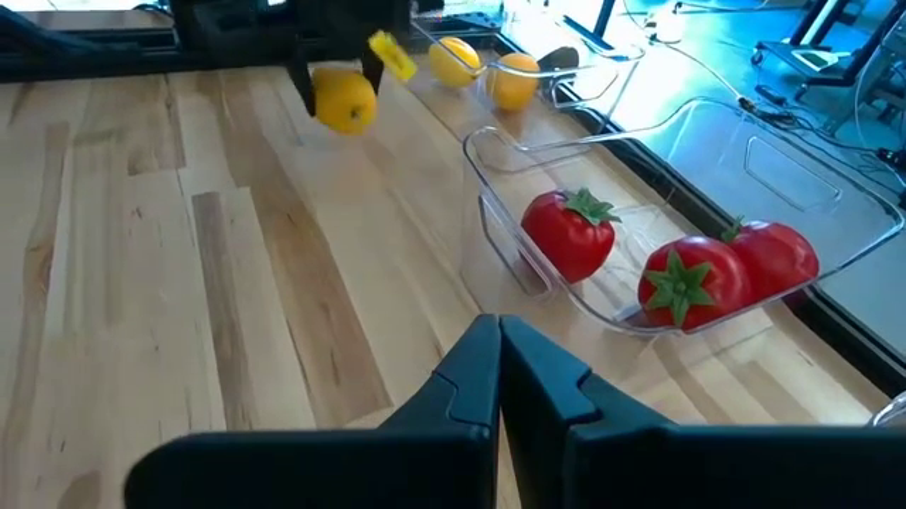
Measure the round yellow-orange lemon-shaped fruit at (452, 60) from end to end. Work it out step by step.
True size ≈ 5.9 cm
Opposite edges: (435, 43), (472, 80)
Size in the image = sqrt((472 - 435)^2 + (80 - 43)^2) = 52 px
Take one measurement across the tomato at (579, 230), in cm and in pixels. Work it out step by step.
True size ≈ 6.2 cm
Opposite edges: (546, 192), (604, 260)
Size in the image = sqrt((604 - 546)^2 + (260 - 192)^2) = 89 px
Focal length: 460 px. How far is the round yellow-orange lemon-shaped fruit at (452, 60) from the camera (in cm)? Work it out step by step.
Distance = focal length * true size / size in the image = 460 * 5.9 / 52 = 52.2 cm
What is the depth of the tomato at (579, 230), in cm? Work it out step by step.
Distance = focal length * true size / size in the image = 460 * 6.2 / 89 = 32.0 cm
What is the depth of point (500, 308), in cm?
33.2
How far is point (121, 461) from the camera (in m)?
0.231
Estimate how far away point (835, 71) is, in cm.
313.6
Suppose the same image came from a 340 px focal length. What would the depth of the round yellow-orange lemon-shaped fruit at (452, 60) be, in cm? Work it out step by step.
Distance = focal length * true size / size in the image = 340 * 5.9 / 52 = 38.6 cm
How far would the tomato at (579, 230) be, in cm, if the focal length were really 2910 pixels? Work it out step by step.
Distance = focal length * true size / size in the image = 2910 * 6.2 / 89 = 202.7 cm
